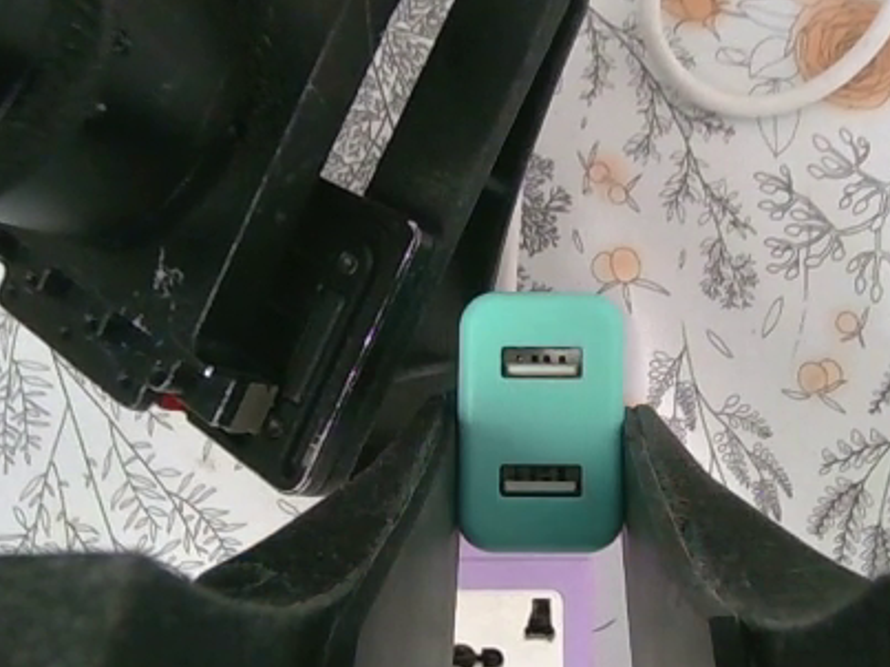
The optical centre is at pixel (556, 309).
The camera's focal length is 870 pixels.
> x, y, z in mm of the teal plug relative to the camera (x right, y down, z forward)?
(-3, 6, 133)
